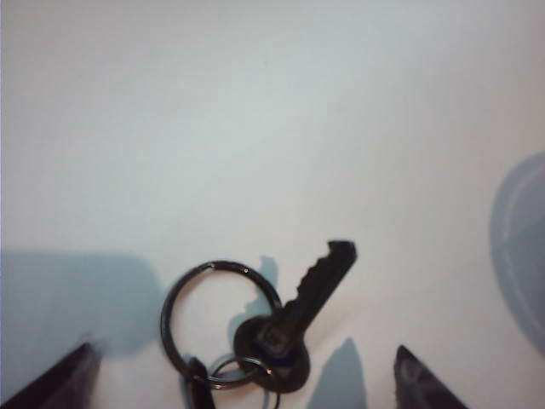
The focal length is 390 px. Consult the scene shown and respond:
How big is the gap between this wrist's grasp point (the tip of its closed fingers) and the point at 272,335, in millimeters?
10

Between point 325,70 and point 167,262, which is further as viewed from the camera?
point 325,70

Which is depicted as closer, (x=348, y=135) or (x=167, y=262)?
(x=167, y=262)

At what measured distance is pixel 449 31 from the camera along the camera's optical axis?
0.544 ft

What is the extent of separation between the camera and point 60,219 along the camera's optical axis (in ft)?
0.366

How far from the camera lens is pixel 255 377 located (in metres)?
0.105

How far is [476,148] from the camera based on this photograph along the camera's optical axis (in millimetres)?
151

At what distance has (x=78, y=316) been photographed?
0.346 ft

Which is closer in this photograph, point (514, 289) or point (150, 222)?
point (150, 222)

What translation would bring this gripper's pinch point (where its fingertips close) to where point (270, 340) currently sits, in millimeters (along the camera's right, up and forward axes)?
(7, 3, 6)

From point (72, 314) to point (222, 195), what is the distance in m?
0.053

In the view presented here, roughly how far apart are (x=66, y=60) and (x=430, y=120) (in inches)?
5.13

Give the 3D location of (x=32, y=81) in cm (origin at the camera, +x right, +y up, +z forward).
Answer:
(-7.7, 3.9, 12.1)

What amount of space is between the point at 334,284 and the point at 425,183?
6.9cm

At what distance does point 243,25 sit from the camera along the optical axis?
0.473ft

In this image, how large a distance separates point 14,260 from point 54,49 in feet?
0.224

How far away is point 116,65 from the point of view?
5.07 inches

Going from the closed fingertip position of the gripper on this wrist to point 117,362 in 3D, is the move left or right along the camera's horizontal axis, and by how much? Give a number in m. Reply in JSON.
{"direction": "left", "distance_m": 0.034}

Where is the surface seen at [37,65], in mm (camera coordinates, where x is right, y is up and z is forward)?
(-77, 45, 123)

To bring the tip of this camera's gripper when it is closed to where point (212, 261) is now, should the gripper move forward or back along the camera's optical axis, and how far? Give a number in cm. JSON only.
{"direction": "forward", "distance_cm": 2.1}

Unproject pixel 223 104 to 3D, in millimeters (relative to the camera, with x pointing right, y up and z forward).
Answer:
(-19, 35, 133)

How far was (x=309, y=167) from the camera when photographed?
13.3 centimetres

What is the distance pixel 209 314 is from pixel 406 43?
0.427 feet

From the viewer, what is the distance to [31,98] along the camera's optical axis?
12.0 centimetres

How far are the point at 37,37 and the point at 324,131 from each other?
0.328 feet
